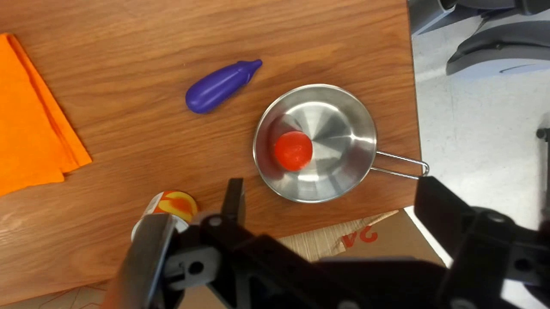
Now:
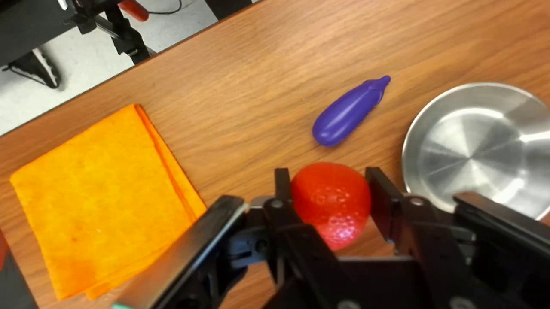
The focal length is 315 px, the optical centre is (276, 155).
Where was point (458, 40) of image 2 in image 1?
[325, 41]
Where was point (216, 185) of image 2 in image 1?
[94, 126]
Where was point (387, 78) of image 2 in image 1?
[259, 62]
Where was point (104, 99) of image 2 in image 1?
out of view
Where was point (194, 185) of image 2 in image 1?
[72, 123]
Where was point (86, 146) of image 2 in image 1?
out of view
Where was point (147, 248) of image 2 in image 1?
[22, 172]
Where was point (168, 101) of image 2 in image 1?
[47, 37]
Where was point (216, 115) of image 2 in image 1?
[97, 62]
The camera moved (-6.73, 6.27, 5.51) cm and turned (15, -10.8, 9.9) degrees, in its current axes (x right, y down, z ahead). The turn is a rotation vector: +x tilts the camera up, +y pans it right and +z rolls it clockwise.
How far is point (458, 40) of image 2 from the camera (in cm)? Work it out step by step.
Match in image 1: (325, 41)
Lens distortion: small
Without the rotation = (325, 41) rotated by (-15, 10.8, -9.9) degrees = (370, 114)
Disparity in x = 370 − 458 = -88 px
Pixels from centre = 370 − 276 = 94 px
Depth = (focal length × move right − pixels from centre × move ahead) ÷ disparity = (315 × (-6.73) − 94 × 5.51) ÷ (-88) = (-2119.95 − 517.94) ÷ (-88) = -2637.89 ÷ (-88) = 30.0 cm
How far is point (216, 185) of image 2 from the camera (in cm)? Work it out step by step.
Match in image 1: (94, 126)
Lens distortion: small
Without the rotation = (94, 126) rotated by (-15, 10.8, -9.9) degrees = (168, 233)
Disparity in x = 168 − 216 = -48 px
Pixels from centre = 168 − 276 = -108 px
Depth = (focal length × move right − pixels from centre × move ahead) ÷ disparity = (315 × (-6.73) − (-108) × 5.51) ÷ (-48) = (-2119.95 − (-595.08)) ÷ (-48) = -1524.87 ÷ (-48) = 31.8 cm
